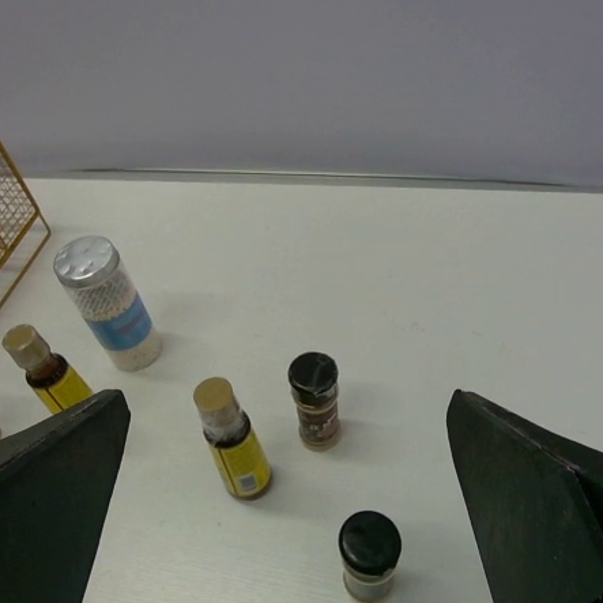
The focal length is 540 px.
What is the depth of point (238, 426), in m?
0.394
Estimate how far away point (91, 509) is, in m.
0.122
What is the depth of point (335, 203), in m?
0.715
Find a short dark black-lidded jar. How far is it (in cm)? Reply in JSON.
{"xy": [368, 538], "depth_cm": 34.7}
